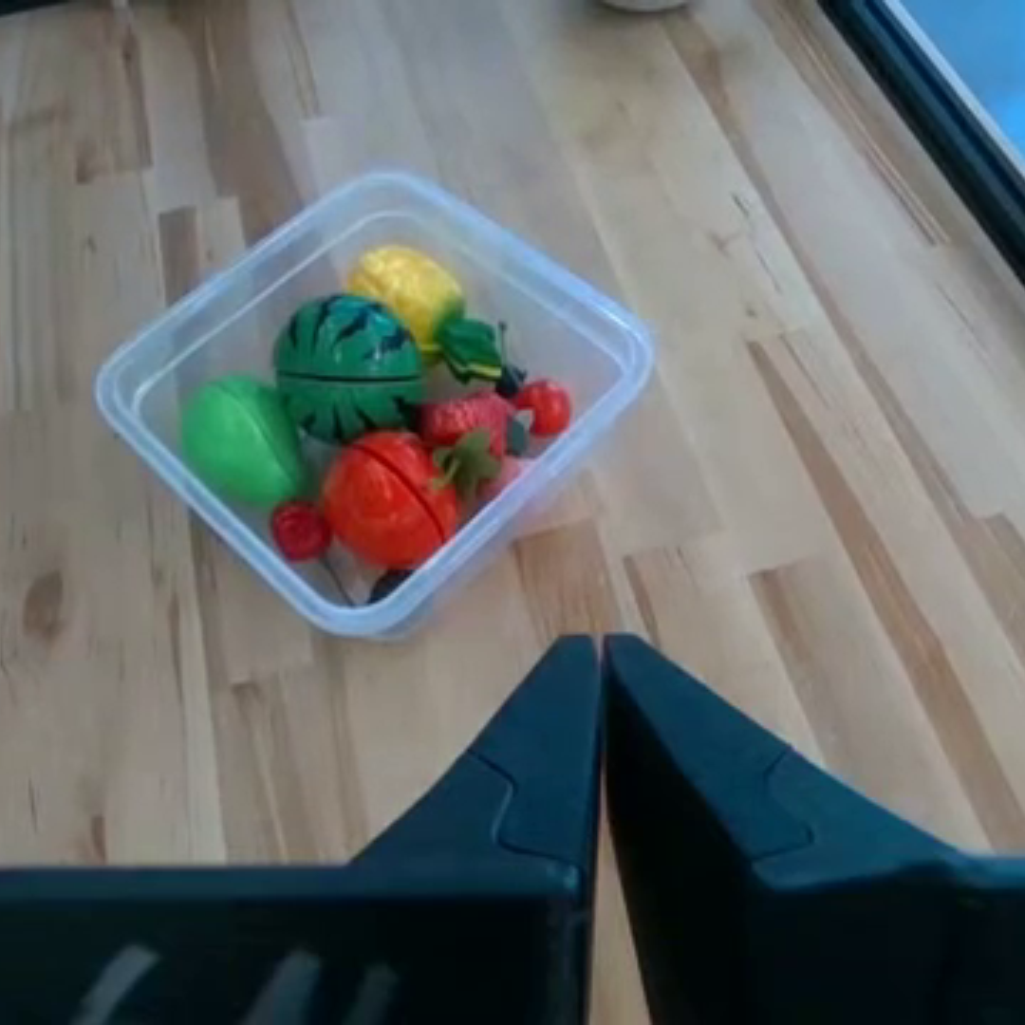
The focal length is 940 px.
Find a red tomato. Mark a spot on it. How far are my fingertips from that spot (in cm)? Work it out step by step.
Where the fingertips would meet: pixel (605, 675), depth: about 10.9 cm
Red tomato: pixel (391, 502), depth: about 35.0 cm
Ahead = object depth - fingertip depth = 35.0 - 10.9 = 24.1 cm
Right of the fingertips: about -5.7 cm
Down from the fingertips: about -2.4 cm
Straight-line distance = sqrt(ahead^2 + right^2 + down^2) = sqrt(24.1^2 + (-5.7)^2 + (-2.4)^2) = 24.9 cm
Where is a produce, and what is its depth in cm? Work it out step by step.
Pixel: (345, 354)
Edge pixels: (277, 381), (419, 353)
Apparent span = sqrt((419 - 277)^2 + (381 - 353)^2) = 145 px
True span: about 5.9 cm
Depth = focal length * true span / apparent span = 940 * 5.9 / 145 = 38.2 cm
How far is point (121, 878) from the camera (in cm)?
3.6
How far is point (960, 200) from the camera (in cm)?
47.1
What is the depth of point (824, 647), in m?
0.368
